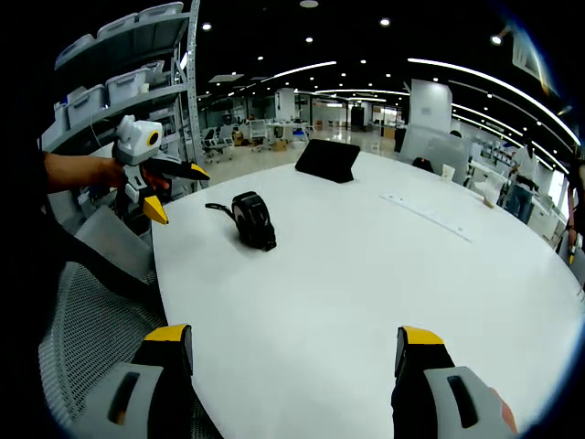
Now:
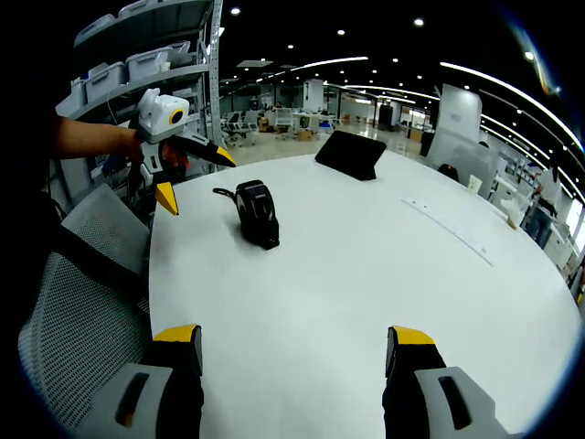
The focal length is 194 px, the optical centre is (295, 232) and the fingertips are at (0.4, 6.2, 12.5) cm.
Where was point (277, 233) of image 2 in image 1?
[273, 236]
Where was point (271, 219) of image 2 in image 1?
[266, 224]
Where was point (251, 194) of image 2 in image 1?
[248, 204]
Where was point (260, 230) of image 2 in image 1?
[258, 234]
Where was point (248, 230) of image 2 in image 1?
[246, 236]
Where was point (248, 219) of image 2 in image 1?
[246, 226]
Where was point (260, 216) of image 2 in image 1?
[257, 222]
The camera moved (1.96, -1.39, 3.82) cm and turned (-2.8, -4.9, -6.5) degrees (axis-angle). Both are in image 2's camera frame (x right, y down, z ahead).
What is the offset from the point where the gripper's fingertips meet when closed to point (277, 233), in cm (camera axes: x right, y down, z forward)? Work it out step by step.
Match in image 1: (273, 236)
Lens distortion: small
Corrected for the turn = (273, 236) rotated by (2.8, 4.9, 6.5) degrees = (290, 225)
Disparity in x = 290 − 277 = 13 px
Pixels from centre = 290 − 295 = -5 px
Depth = (focal length × move right − pixels from centre × move ahead) / disparity = (194 × 1.96 − (-5) × 3.82) / 13 = (380.24 − (-19.1)) / 13 = 399.34 / 13 = 30.7 cm
Right of the camera = (x − centre x) × depth / focal length = (277 − 295) × 30.7 / 194 = -2.8 cm
Down from the camera = (y − centre y) × depth / focal length = (233 − 232) × 30.7 / 194 = 0.2 cm
Offset = (right, down, depth) − fingertips = (-2.8, 0.2, 30.7) − (0.4, 6.2, 12.5) = (-3.2, -6.0, 18.2) cm
Between the fingers? no
